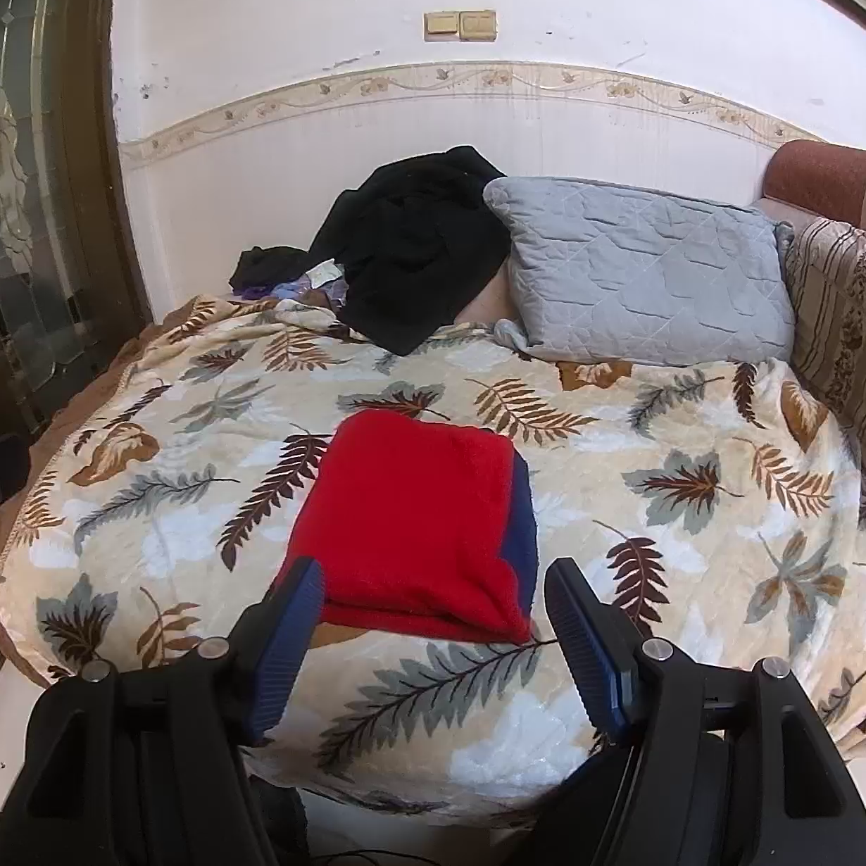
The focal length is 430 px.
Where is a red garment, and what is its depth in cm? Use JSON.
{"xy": [415, 522], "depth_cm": 34.4}
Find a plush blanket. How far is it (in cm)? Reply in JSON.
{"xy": [668, 458], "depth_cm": 47.8}
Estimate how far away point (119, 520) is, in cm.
39.8
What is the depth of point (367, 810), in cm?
35.7
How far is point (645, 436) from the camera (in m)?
0.512
